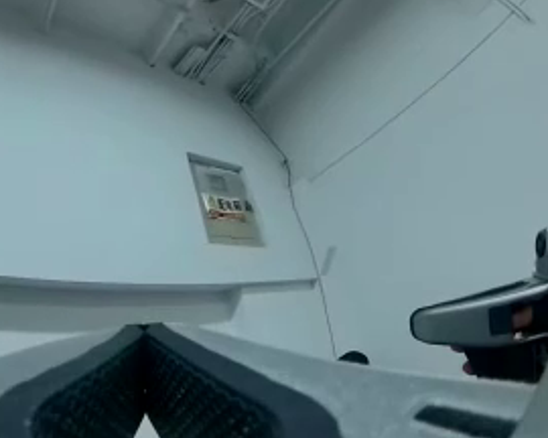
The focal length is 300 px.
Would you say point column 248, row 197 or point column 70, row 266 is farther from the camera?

point column 248, row 197

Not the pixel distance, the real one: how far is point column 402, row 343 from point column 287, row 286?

about 72 cm

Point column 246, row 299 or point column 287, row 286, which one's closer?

point column 246, row 299

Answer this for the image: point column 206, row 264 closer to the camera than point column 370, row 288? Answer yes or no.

yes

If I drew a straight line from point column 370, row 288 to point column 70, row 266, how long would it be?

about 165 cm

